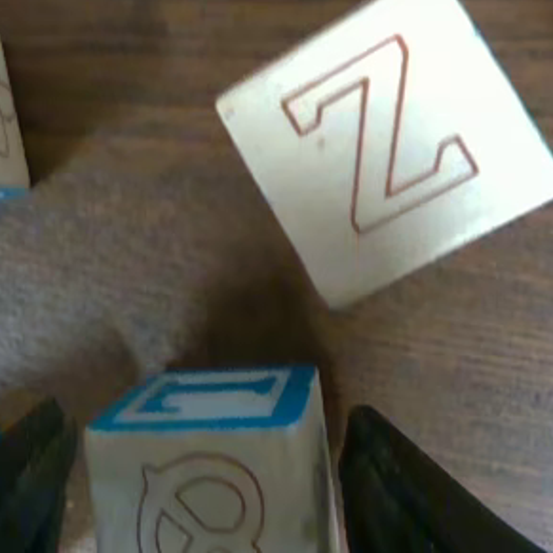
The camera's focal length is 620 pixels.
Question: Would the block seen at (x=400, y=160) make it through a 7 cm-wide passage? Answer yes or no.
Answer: yes

